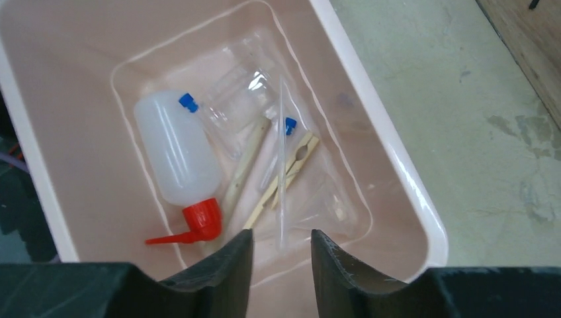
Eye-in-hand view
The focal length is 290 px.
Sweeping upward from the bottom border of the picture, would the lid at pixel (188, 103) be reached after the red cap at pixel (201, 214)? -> yes
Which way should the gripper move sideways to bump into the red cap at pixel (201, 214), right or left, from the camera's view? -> left
